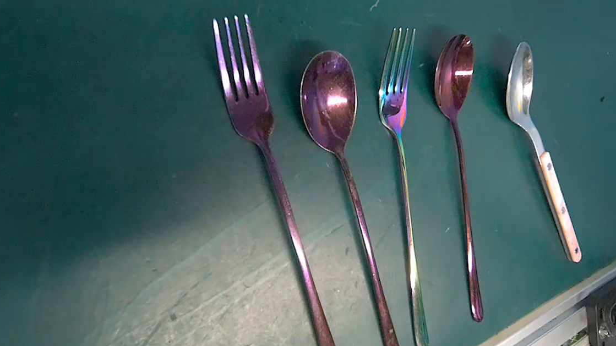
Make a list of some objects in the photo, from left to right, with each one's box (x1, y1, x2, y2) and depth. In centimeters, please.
1. purple metal spoon: [434, 34, 484, 322], 26.6 cm
2. silver spoon white handle: [537, 151, 581, 262], 34.6 cm

